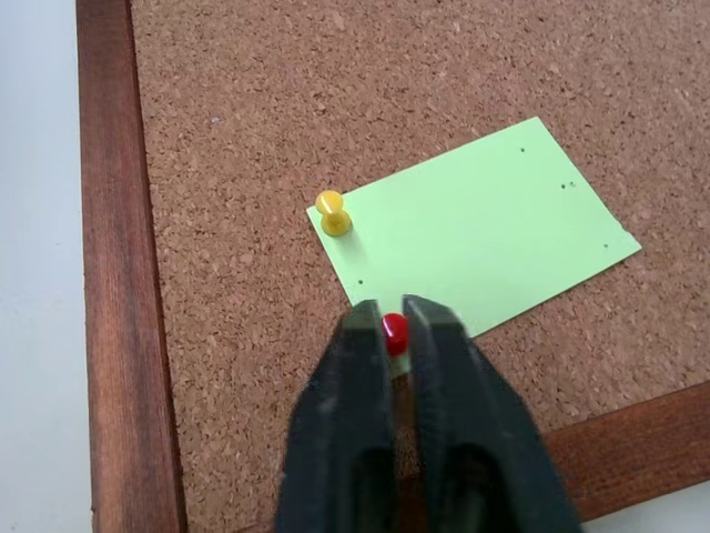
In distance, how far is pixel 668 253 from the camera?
0.116 metres

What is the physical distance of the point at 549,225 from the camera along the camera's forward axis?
0.392ft

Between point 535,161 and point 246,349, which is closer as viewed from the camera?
point 246,349

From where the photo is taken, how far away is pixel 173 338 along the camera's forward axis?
108 millimetres

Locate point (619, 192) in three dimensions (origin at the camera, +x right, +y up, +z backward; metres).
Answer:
(0.077, 0.022, -0.124)

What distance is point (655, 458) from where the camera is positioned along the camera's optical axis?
9.4 cm

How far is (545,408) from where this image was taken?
0.331 ft

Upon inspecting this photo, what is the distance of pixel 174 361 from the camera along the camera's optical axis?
0.105m

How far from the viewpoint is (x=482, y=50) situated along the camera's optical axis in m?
0.146

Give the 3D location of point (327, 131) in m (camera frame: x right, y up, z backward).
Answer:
(-0.006, 0.042, -0.133)

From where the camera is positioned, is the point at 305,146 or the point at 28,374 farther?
the point at 305,146

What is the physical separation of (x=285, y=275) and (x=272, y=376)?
2.6 centimetres

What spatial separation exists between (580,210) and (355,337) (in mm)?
82

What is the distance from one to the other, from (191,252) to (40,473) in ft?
0.197

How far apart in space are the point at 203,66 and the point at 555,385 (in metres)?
0.142

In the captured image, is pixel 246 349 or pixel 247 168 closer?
pixel 246 349

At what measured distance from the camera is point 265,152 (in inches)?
5.12

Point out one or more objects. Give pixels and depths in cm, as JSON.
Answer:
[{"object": "yellow pin", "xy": [330, 209], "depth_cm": 10.6}, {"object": "green note", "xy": [473, 234], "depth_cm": 11.9}, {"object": "red pin", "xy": [393, 330], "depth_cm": 9.7}]
